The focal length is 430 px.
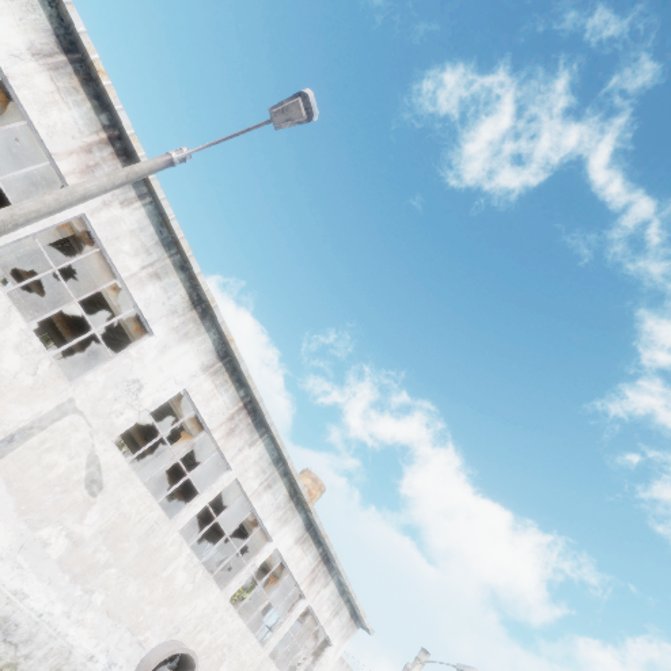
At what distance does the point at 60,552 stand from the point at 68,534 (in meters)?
0.50

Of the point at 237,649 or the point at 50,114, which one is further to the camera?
the point at 237,649

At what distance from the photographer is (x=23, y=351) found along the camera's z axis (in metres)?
10.4

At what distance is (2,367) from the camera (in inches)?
397

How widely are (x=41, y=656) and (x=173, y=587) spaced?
3.87 metres

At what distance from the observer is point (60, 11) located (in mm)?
10374

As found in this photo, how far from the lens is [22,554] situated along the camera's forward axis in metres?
10.7

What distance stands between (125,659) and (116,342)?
16.4 metres

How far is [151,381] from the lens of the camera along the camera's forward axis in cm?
1278

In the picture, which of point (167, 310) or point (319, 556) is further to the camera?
point (319, 556)

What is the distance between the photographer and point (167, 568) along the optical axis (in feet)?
45.1

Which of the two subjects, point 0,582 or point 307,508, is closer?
point 0,582

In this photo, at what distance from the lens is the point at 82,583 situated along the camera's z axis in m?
11.8

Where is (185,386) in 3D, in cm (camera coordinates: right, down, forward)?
(-487, 167, 1361)

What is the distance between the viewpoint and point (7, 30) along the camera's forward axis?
9711 mm

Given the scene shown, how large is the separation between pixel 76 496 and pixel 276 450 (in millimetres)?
7057

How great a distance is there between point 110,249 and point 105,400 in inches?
165

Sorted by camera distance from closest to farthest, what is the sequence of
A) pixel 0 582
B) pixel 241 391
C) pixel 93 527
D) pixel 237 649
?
pixel 0 582, pixel 93 527, pixel 241 391, pixel 237 649

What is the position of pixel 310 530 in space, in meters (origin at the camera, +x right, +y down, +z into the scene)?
(-1.19, 8.57, 18.51)

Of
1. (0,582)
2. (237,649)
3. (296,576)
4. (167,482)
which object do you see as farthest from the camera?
(167,482)

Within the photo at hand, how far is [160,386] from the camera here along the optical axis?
13016mm

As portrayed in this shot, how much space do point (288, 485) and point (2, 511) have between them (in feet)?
31.8

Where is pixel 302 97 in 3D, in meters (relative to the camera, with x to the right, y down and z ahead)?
(-0.60, -3.94, 7.45)
